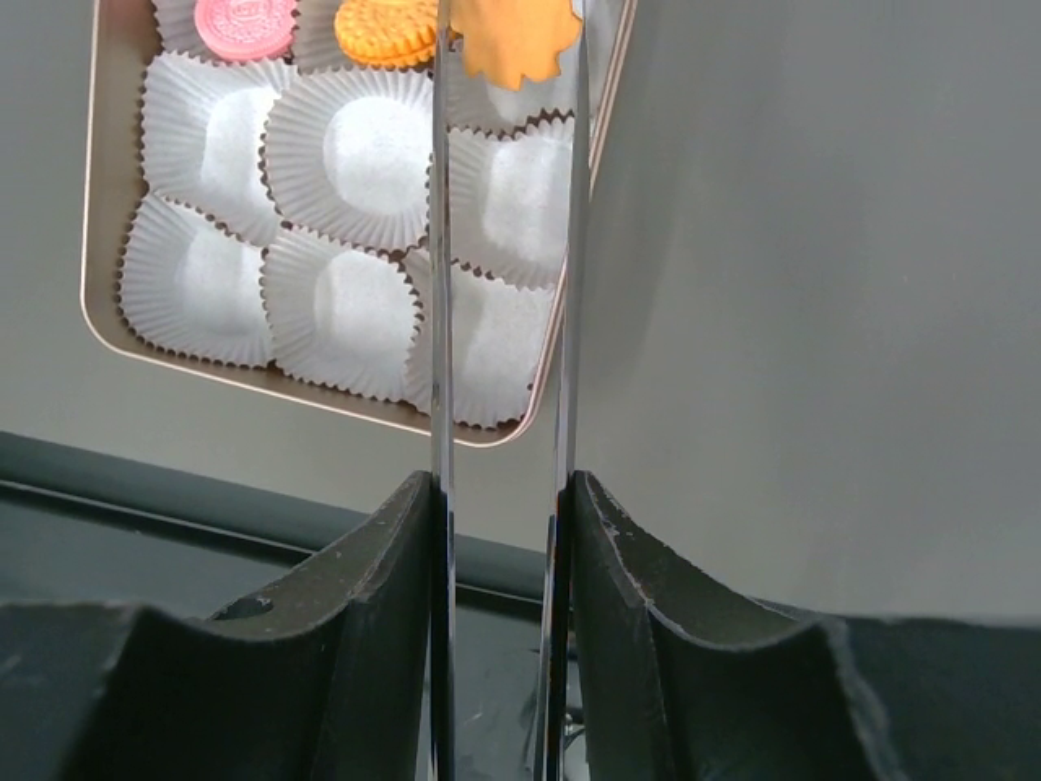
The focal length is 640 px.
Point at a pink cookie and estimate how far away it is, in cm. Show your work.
Position in the image: (239, 31)
Edge pixels: (199, 30), (293, 30)
Size in the image = 293 - 199 = 94 px
Physical size ≈ 3.8 cm
Distance from the camera = focal length × physical size / size in the image = 640 × 3.8 / 94 = 25.9 cm
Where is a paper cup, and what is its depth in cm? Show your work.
Position in the image: (204, 114)
Edge pixels: (205, 210), (221, 63)
Size in the image = √((221 - 205)² + (210 - 63)²) = 148 px
Physical size ≈ 5.9 cm
Distance from the camera = focal length × physical size / size in the image = 640 × 5.9 / 148 = 25.5 cm
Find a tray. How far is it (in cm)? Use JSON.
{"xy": [114, 139], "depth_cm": 24.3}
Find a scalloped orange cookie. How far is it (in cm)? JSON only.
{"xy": [384, 33], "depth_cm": 23.4}
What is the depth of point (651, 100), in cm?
25.9
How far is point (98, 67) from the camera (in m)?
0.227
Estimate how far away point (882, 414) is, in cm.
27.7
